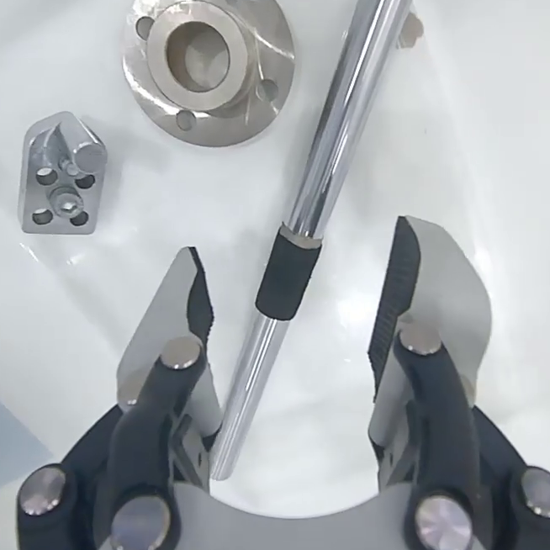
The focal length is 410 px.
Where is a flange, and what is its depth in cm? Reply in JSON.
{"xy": [209, 44], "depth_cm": 13.9}
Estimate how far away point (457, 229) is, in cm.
17.1
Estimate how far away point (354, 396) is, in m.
0.206
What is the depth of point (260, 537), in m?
0.057
